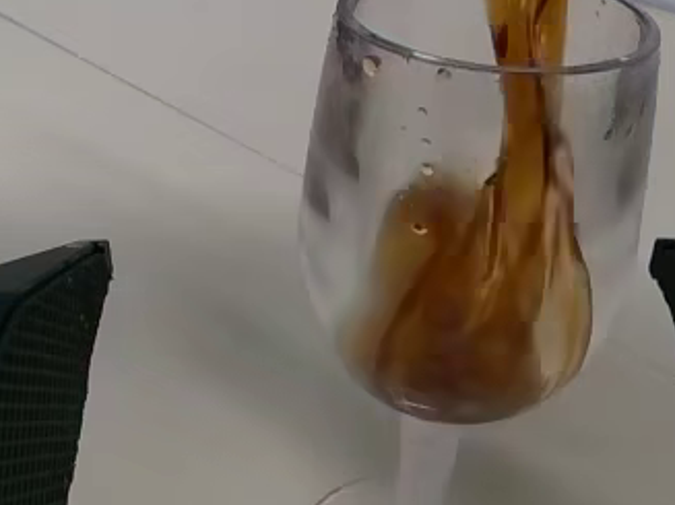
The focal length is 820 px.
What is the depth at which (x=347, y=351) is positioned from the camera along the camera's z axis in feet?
0.595

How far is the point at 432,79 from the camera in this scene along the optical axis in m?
0.138

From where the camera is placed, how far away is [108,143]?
43.5 centimetres

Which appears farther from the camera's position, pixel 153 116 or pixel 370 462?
pixel 153 116

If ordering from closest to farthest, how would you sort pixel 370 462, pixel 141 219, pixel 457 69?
pixel 457 69
pixel 370 462
pixel 141 219

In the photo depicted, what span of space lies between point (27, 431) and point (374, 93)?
0.300 ft

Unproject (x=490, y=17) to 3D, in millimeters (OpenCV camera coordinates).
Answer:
(29, -45, 155)

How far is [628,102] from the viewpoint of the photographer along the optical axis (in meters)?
0.145

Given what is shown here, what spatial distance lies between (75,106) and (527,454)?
32.5cm

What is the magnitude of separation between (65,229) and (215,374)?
0.383ft

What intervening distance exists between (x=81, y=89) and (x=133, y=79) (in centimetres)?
3.3

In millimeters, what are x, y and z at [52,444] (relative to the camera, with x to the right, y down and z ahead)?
(-28, 19, 81)

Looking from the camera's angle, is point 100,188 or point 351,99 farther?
point 100,188

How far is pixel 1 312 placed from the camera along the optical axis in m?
0.071

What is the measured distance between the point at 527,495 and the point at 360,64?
0.179 meters

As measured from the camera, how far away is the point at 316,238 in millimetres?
175

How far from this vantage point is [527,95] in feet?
0.451

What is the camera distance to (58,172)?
1.342 feet

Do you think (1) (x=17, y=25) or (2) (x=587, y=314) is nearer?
(2) (x=587, y=314)

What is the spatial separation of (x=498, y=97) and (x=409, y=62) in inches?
0.64

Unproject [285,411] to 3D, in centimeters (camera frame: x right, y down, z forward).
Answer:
(-1.9, 5.6, 29.4)

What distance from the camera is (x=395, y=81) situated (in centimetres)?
14.1

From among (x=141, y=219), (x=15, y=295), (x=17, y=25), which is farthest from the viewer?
(x=17, y=25)
